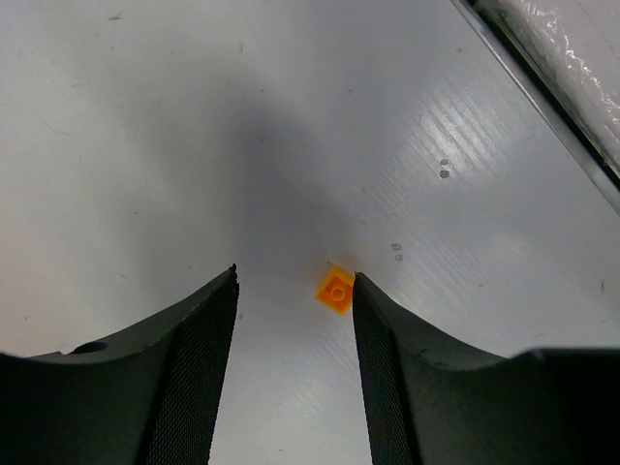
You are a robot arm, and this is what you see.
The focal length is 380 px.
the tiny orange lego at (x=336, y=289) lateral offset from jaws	right: 1.9 cm
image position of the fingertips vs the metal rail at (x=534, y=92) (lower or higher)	lower
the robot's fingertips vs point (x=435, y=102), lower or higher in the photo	lower
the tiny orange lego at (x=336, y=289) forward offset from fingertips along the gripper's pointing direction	1.2 cm
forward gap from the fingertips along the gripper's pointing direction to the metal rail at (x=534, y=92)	6.7 cm
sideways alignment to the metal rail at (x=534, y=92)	right: 10.0 cm
